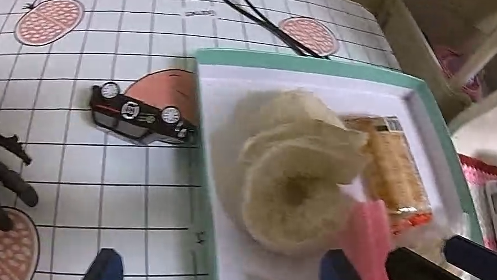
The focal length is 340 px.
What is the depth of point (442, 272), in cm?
12.8
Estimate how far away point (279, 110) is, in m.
0.225
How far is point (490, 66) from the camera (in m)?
0.526
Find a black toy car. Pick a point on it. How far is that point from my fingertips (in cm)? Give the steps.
Where the fingertips would meet: at (219, 256), depth ≈ 13.1 cm
Black toy car: at (139, 122), depth ≈ 20.8 cm
Forward = object depth - fingertip depth = 20.8 - 13.1 = 7.7 cm
Right of the fingertips ≈ -5.0 cm
Down from the fingertips ≈ -6.3 cm
Total distance = sqrt(forward^2 + right^2 + down^2) = sqrt(7.7^2 + (-5.0)^2 + (-6.3)^2) = 11.1 cm
